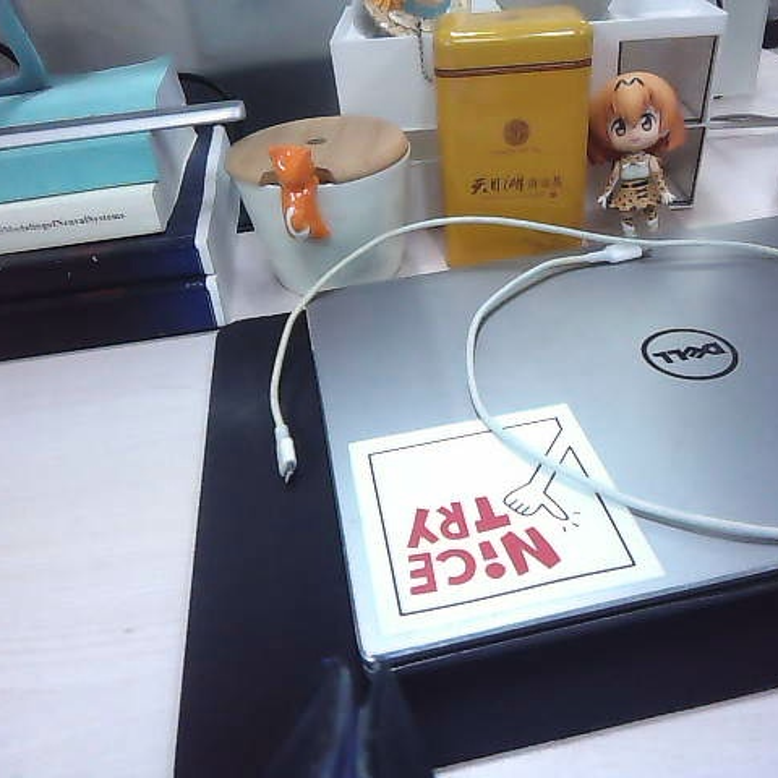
from the fingertips, is the silver laptop at <636, 440> under 3 inches away
Reply YES or NO.

NO

